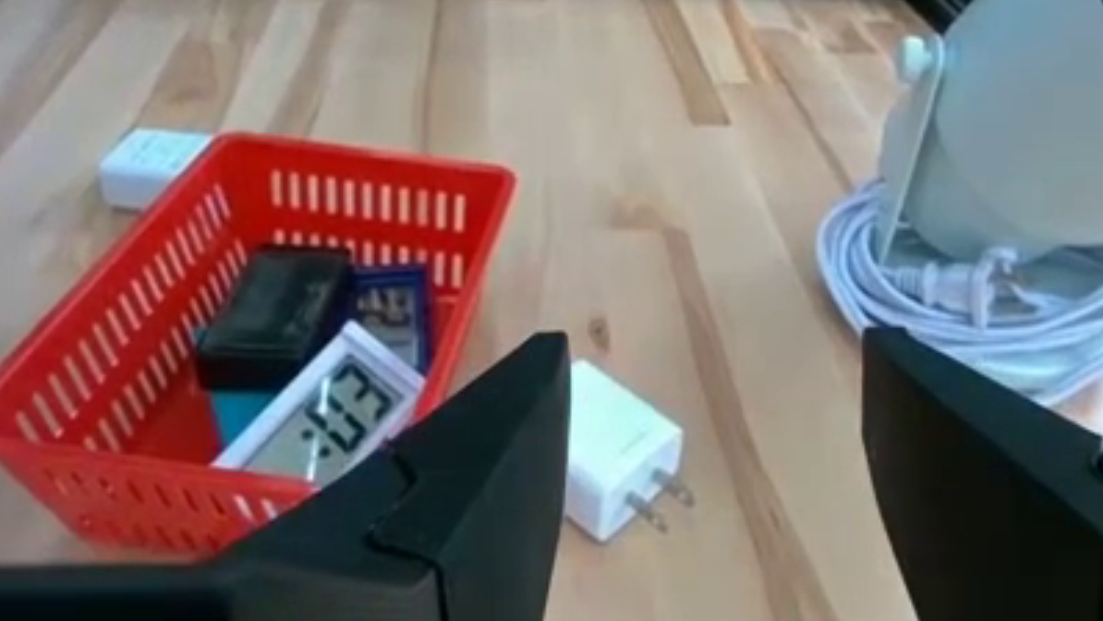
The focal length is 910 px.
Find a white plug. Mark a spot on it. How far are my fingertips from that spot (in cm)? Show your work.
Where the fingertips would meet: at (737, 378), depth: about 10.9 cm
White plug: at (611, 447), depth: about 27.7 cm
Ahead = object depth - fingertip depth = 27.7 - 10.9 = 16.8 cm
Right of the fingertips: about -2.2 cm
Down from the fingertips: about 5.0 cm
Straight-line distance = sqrt(ahead^2 + right^2 + down^2) = sqrt(16.8^2 + (-2.2)^2 + 5.0^2) = 17.7 cm
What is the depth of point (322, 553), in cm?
5.9
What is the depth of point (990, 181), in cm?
32.0
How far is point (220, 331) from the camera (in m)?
0.282
